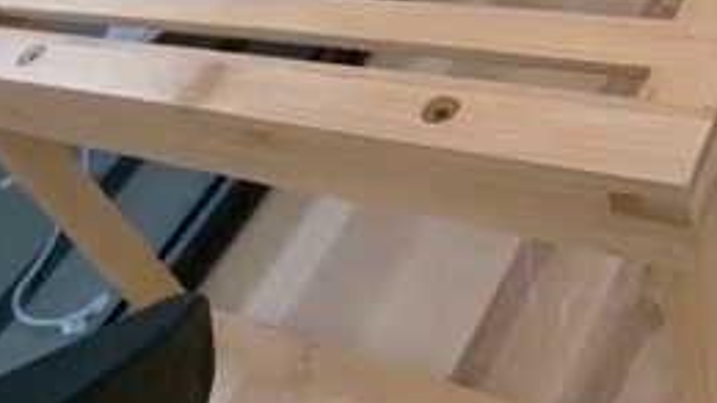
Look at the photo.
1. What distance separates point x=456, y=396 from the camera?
0.349 m from the camera.
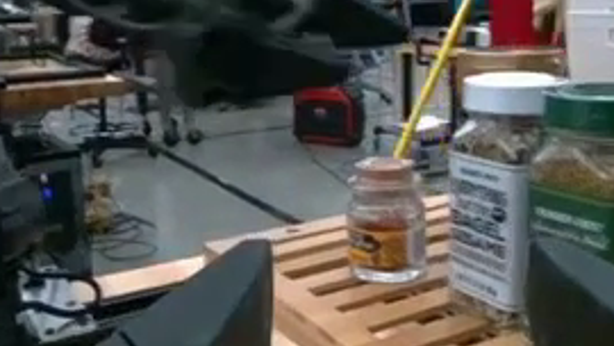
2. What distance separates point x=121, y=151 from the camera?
4.926 m from the camera.
